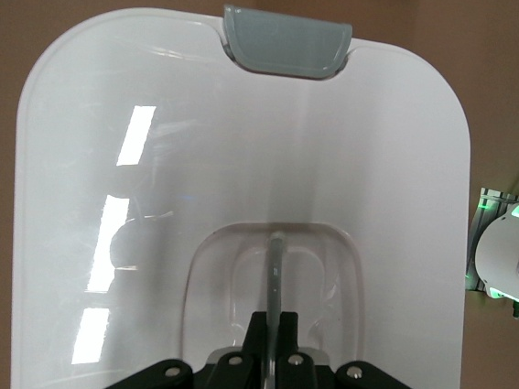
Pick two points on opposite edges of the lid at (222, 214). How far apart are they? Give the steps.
Physical size ≈ 22.3 cm
Endpoints: (15, 211), (467, 218)
Size in pixels = √((467 - 15)² + (218 - 211)²) = 452 px
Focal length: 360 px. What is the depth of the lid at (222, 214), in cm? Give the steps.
Depth = focal length · physical size / size in pixels = 360 · 22.3 / 452 = 17.8 cm
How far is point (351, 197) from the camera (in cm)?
19.6
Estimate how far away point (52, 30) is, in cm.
40.0
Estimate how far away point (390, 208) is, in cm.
19.7
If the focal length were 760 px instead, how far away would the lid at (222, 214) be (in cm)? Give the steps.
Depth = focal length · physical size / size in pixels = 760 · 22.3 / 452 = 37.5 cm
